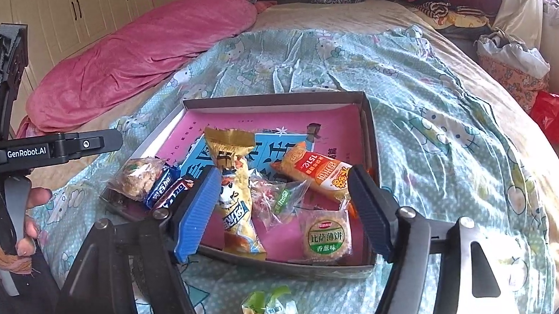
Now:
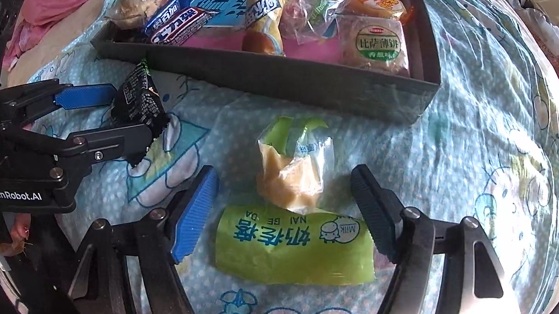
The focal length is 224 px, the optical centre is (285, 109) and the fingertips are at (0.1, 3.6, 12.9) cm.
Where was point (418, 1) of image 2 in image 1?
[374, 156]
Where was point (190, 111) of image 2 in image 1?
[193, 281]
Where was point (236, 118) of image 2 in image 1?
[228, 288]
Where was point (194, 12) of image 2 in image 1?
[184, 188]
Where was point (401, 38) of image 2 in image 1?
[346, 226]
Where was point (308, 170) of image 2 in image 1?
out of view
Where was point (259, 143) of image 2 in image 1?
[242, 307]
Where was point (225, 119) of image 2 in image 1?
[221, 288]
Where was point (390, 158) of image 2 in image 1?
[347, 306]
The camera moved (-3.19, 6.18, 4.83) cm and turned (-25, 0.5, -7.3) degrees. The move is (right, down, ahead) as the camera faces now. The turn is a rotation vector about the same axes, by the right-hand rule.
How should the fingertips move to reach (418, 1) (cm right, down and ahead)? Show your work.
In image 1: (374, 156)
Lens distortion: too large to triangulate
Depth by eye ≈ 14.8 cm
Right of the camera ≈ 11.2 cm
Down from the camera ≈ -9.2 cm
Offset = (right, down, depth) - fingertips = (11.2, -9.2, 14.8) - (0.1, 3.6, 12.9) = (11.1, -12.8, 1.9) cm
Between the fingers? no
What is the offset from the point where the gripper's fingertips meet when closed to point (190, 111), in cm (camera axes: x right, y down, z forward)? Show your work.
In image 1: (193, 281)
Lens distortion: too large to triangulate
Depth by eye ≈ 13.5 cm
Right of the camera ≈ -6.2 cm
Down from the camera ≈ 0.1 cm
Offset = (right, down, depth) - fingertips = (-6.2, 0.1, 13.5) - (0.1, 3.6, 12.9) = (-6.3, -3.5, 0.6) cm
Between the fingers? no
